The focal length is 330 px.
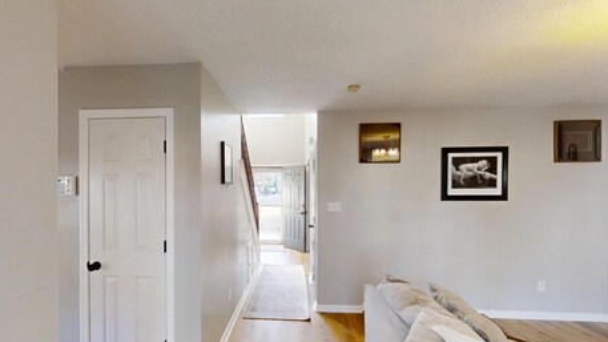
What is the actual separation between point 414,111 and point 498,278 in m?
2.10

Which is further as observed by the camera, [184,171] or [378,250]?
[378,250]

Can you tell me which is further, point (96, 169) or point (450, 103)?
point (450, 103)

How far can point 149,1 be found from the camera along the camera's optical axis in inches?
61.6

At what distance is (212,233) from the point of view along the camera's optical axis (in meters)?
2.51

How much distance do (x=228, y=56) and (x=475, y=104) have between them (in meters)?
2.82

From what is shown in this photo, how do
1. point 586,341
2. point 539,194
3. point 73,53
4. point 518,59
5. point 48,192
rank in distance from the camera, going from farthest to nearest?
point 539,194, point 586,341, point 518,59, point 73,53, point 48,192

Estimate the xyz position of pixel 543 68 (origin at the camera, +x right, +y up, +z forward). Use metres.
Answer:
(1.82, 0.78, 2.77)

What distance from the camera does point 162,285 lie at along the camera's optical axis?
221 centimetres

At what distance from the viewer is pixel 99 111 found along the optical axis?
224 centimetres

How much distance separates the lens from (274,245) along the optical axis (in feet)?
26.7

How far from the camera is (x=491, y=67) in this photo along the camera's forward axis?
2681 mm

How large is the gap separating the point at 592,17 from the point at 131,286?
10.7ft

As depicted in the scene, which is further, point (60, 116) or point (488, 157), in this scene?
point (488, 157)

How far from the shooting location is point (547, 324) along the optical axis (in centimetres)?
369

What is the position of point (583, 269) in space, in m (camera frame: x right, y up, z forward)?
(3.00, -1.08, 3.83)

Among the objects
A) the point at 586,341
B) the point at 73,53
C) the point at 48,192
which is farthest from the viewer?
the point at 586,341

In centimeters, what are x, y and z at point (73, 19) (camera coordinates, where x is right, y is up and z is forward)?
(-123, 80, 166)

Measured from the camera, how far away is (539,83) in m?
3.14

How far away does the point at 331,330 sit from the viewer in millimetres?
3261

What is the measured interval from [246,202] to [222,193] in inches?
57.4

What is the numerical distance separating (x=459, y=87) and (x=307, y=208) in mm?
4542

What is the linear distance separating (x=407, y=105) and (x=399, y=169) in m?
0.72
